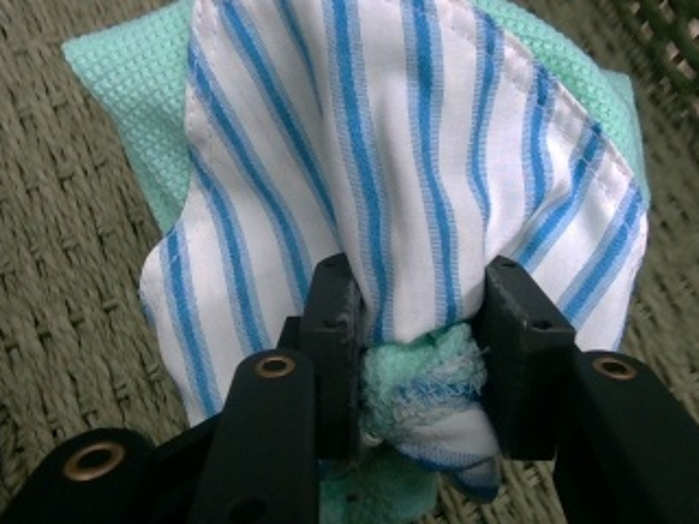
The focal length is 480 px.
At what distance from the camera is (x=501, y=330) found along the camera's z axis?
81mm

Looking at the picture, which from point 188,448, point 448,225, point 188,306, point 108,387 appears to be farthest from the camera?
point 108,387

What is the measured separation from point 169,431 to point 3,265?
0.256ft

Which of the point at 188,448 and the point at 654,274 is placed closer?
the point at 188,448

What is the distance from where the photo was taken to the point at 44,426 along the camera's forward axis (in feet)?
0.486

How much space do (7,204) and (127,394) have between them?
0.255ft

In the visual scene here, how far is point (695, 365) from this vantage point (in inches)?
6.02

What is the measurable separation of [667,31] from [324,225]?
149 mm

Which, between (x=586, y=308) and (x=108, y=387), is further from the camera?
(x=108, y=387)

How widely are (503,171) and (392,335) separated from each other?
0.131 ft

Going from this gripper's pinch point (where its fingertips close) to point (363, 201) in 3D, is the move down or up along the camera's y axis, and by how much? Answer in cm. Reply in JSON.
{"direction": "up", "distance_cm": 1.9}

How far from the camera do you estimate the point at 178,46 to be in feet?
0.358

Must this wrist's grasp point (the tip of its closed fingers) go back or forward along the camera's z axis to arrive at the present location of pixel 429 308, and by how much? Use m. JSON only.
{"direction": "back", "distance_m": 0.025}

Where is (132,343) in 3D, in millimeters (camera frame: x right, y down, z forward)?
(-69, 26, 154)

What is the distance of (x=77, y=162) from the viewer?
16.7cm

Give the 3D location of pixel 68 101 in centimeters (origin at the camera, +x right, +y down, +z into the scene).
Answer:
(-9.9, -5.7, 17.2)

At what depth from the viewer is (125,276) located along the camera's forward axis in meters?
0.158

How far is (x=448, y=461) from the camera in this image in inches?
3.42

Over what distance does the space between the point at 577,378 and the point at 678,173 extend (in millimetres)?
142

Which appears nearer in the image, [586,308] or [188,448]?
[188,448]

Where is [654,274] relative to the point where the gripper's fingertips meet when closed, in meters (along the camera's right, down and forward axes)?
(0.091, -0.003, 0.047)

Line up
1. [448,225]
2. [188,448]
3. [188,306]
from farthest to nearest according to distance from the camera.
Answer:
[188,306], [448,225], [188,448]

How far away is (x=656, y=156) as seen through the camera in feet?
0.553

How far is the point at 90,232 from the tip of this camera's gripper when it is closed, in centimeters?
11.4

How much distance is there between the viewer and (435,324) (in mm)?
88

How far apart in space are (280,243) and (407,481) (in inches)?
2.29

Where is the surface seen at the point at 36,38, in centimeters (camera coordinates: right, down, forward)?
(-11.4, -8.2, 17.7)
